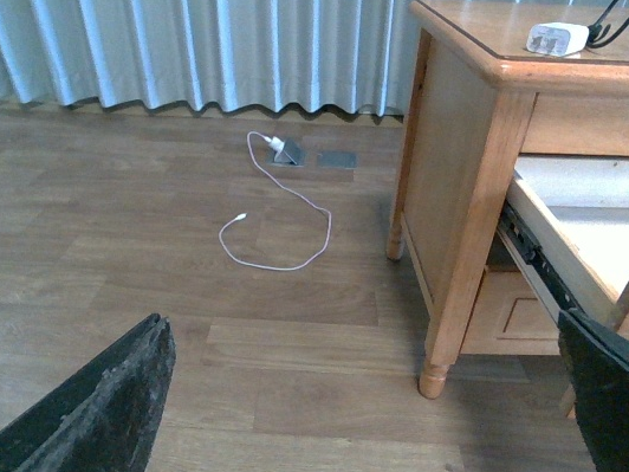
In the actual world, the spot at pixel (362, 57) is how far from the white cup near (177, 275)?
No white cup in this image.

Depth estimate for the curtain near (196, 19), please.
1.57 meters.

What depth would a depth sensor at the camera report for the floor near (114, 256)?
1.01 meters.

